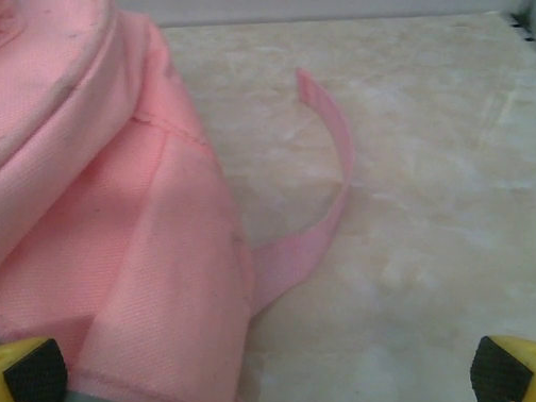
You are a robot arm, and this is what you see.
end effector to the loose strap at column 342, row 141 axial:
7.6 in
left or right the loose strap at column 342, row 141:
Right
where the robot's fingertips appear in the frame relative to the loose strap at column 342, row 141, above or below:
Below
